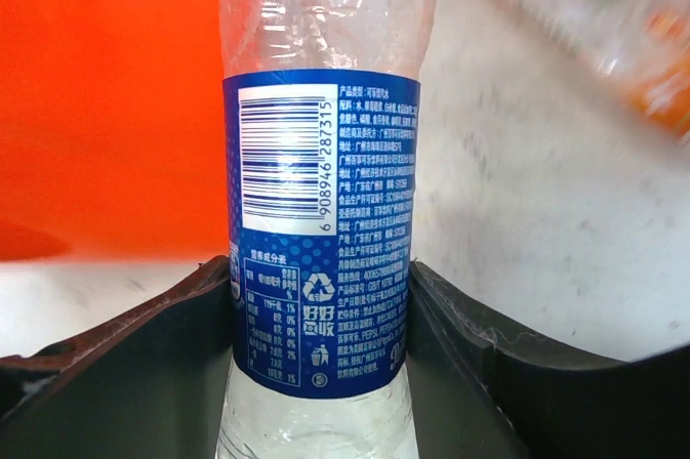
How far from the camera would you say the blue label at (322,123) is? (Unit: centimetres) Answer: The camera is 9.4 cm from the blue label at (322,123).
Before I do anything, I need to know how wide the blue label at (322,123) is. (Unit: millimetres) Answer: roughly 44 mm
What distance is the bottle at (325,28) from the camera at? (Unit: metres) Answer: It's about 0.094 m away.
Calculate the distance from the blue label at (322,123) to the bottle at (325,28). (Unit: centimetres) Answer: Looks like 2.0 cm.
